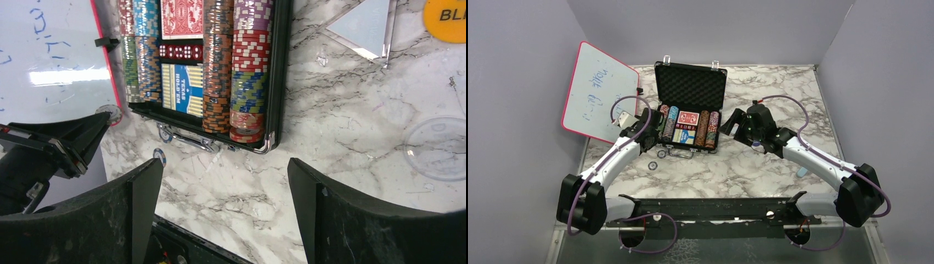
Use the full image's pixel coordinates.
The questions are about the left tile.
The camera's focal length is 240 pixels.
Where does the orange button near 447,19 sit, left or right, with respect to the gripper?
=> right
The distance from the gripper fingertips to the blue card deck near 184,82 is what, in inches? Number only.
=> 8.0
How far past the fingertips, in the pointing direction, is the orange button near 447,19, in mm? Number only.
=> 86
